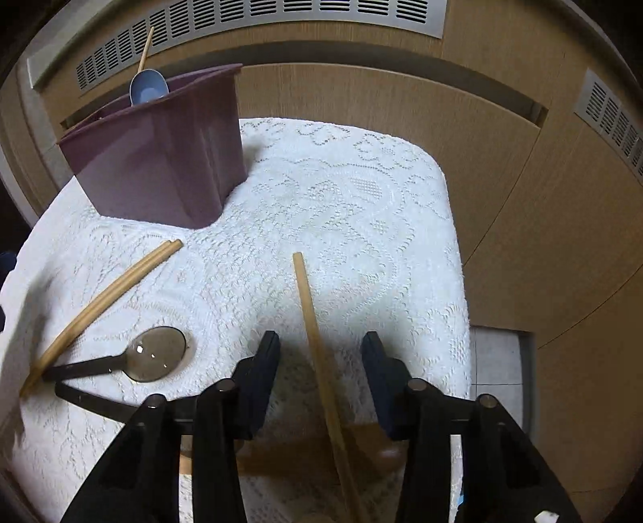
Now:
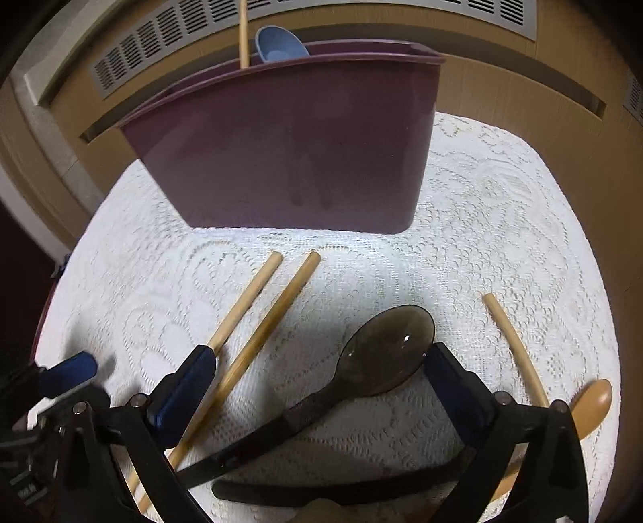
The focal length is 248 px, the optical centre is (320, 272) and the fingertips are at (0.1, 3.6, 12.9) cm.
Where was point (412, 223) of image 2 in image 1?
[214, 222]
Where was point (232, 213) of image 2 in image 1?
[121, 208]
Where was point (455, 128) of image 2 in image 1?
[329, 136]
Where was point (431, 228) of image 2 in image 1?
[225, 225]
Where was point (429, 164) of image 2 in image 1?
[269, 171]
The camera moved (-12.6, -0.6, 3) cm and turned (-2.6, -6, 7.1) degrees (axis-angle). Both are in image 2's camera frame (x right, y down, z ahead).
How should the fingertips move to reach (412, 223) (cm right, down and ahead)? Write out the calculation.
Same point in image 1: (214, 222)
Lens distortion: too large to triangulate
Estimated depth ~ 14.9 cm
Right of the camera ~ 5.9 cm
Down from the camera ~ -3.1 cm
From the fingertips = (right, down, depth) - fingertips = (5.9, -3.1, 14.9) - (0.1, 3.6, 12.9) = (5.8, -6.7, 2.0) cm
Would closing now pinch that exact spot? no
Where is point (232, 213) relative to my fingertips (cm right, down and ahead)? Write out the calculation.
Same point in image 1: (121, 208)
Lens distortion: too large to triangulate
Estimated depth ~ 15.6 cm
Right of the camera ~ -5.9 cm
Down from the camera ~ -3.9 cm
From the fingertips = (right, down, depth) - fingertips = (-5.9, -3.9, 15.6) - (0.1, 3.6, 12.9) = (-6.0, -7.5, 2.7) cm
Would closing now pinch that exact spot? no
